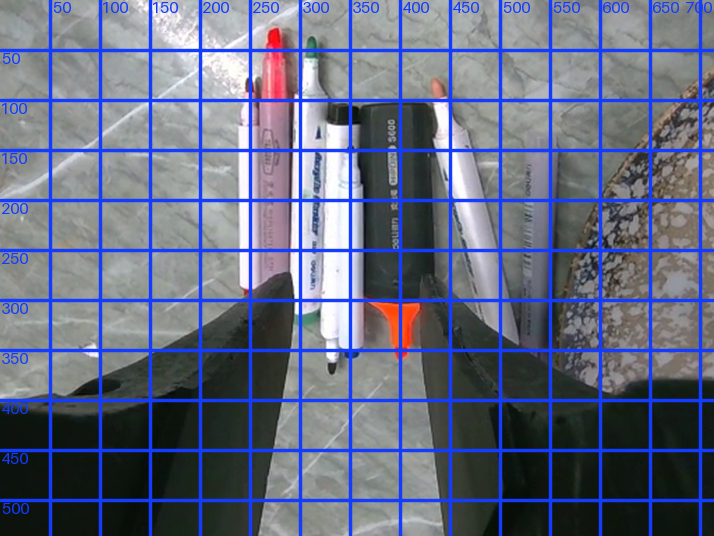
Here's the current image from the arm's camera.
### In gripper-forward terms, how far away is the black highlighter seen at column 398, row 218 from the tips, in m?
0.046

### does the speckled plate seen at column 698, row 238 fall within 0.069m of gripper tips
no

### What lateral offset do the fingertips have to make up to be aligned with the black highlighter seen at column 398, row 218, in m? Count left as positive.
-0.014

